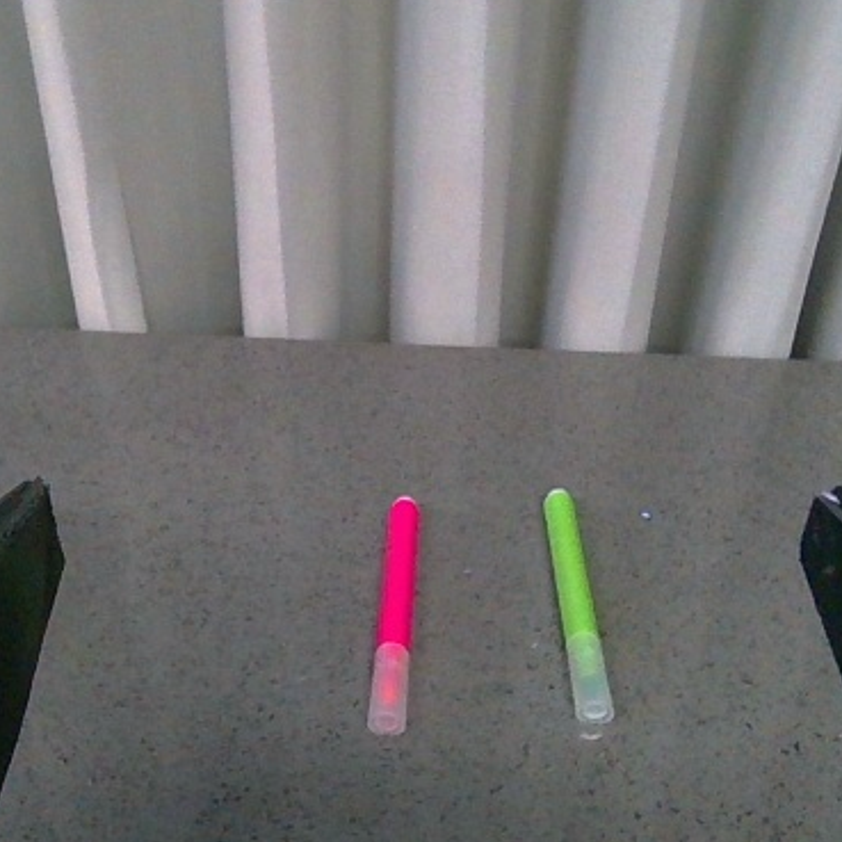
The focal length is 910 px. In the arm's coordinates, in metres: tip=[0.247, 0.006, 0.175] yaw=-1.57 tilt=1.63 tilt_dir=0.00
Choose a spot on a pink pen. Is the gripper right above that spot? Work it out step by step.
Pink pen: at (393, 605)
Spot straight below the gripper: below the picture
Error right in the picture ≈ 0.009 m
Error up in the picture ≈ 0.235 m
Picture right, in the arm's axes = (cos(yaw), sin(yaw)) = (cos(-1.57), sin(-1.57)) = (0.001, -1.000)
Picture up, in the arm's axes = (-sin(yaw), cos(yaw)) = (1.000, 0.001)
Move = error right × picture right + error up × picture up = 0.009 × (0.001, -1.000) + 0.235 × (1.000, 0.001) = (0.235, -0.009) m
New position = tip + move = (0.247, 0.006) + (0.235, -0.009) = (0.482, -0.003) m
Length of the move = √(0.235² + (-0.009)²) = 0.235 m
Lined up (within 0.02 m)? 0.235 ≥ 0.02, so no
